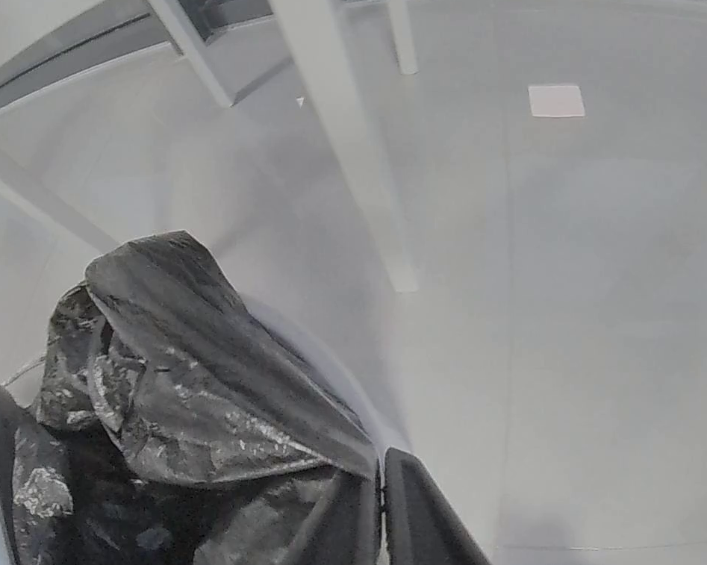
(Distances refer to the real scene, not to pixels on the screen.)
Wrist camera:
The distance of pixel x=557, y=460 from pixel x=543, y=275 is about 187 millimeters.
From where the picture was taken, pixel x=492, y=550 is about 302 millimeters away.
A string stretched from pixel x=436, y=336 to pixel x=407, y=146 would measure 264 millimeters.
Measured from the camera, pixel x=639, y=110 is 426 millimeters away.
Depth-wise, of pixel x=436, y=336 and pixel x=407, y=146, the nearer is pixel x=436, y=336.
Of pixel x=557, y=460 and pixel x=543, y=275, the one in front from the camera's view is pixel x=557, y=460.
